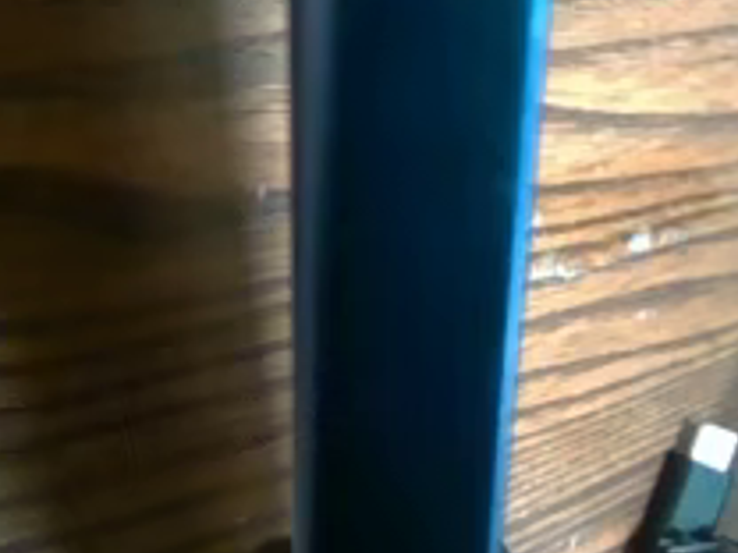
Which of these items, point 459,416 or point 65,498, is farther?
point 65,498

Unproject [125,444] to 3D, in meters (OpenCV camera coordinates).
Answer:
(-0.027, 0.019, 0.130)

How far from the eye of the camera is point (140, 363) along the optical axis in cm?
12.8

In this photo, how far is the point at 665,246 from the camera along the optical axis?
0.654 feet

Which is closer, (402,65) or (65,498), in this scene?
(402,65)

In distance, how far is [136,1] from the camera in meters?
0.11

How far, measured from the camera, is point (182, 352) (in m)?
0.13

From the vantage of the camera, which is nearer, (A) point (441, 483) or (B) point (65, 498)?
(A) point (441, 483)

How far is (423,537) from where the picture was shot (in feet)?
0.18

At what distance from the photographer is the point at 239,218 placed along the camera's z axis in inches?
5.19

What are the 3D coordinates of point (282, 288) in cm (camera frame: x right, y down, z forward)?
(-1.1, 0.1, 13.9)

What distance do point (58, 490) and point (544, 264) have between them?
8.2 cm

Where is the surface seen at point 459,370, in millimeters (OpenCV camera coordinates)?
(4, 4, 52)

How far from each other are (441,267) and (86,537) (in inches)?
3.61

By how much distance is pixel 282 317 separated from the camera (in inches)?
5.55

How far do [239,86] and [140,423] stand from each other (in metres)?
0.04

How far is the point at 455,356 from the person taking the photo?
0.05 meters

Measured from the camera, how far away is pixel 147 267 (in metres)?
0.12

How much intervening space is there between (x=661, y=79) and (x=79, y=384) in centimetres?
10.8
